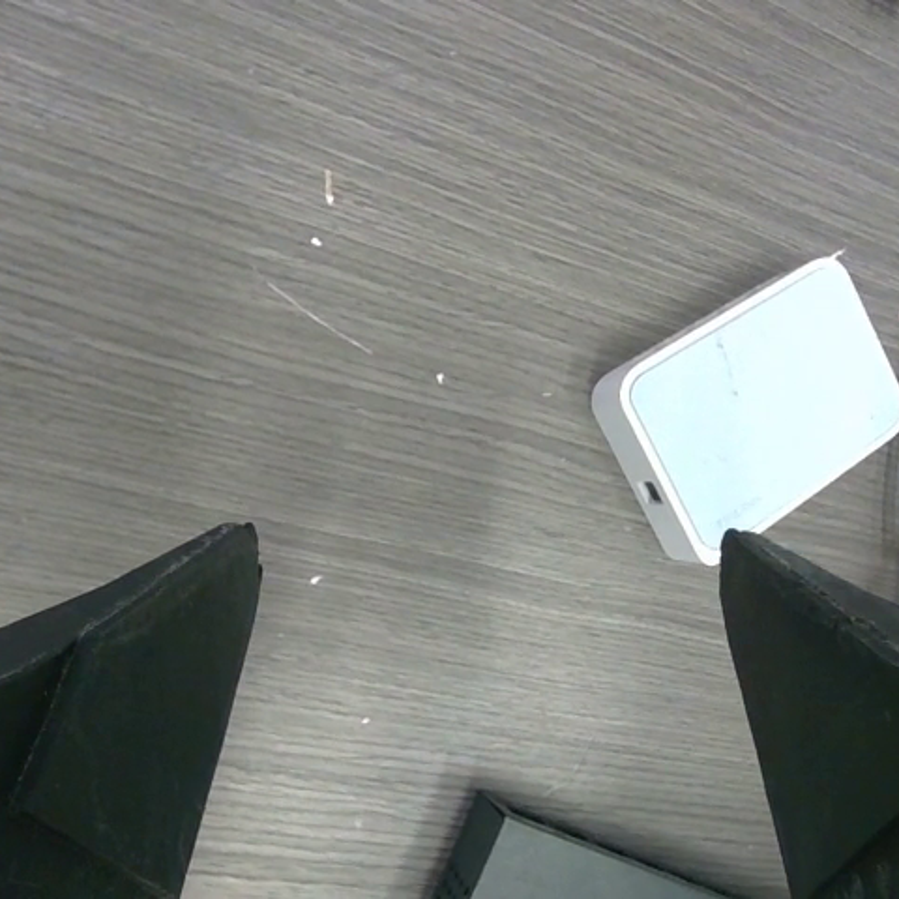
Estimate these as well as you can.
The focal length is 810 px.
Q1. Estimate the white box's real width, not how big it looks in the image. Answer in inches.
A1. About 2.8in.

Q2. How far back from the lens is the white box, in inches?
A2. About 10.6in.

